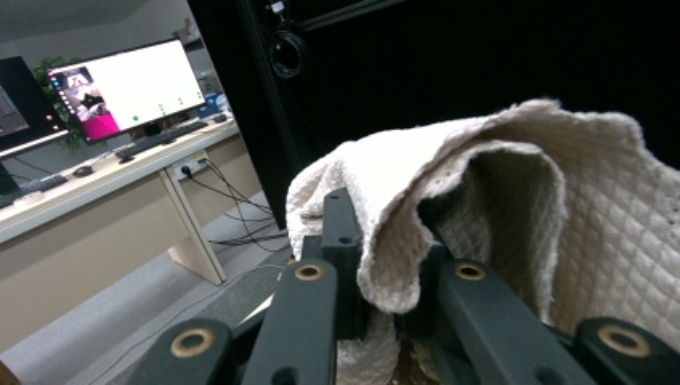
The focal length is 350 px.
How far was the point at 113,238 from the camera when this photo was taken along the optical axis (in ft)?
4.642

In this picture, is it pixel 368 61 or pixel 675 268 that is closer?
pixel 675 268

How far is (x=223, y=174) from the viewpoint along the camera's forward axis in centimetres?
171.9

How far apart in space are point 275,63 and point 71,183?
945 mm

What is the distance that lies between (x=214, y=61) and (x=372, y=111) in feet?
2.101

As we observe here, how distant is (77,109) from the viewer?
1597mm

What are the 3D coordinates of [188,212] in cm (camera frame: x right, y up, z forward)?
(-70.7, -9.1, 162.5)

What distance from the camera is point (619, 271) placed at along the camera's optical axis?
0.260 ft

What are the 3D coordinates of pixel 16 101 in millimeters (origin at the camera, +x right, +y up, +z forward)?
(-1362, 386, 1459)

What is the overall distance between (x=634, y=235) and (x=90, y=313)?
242.9cm

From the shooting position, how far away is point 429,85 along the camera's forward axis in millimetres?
1088

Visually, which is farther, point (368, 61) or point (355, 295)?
point (368, 61)

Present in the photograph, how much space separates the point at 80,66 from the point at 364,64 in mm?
1324

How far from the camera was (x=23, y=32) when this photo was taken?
172.34 inches

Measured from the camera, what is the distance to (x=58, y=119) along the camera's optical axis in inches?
61.82

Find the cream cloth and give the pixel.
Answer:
[512,199]

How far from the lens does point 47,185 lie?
1.387m

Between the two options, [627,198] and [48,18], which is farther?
[48,18]
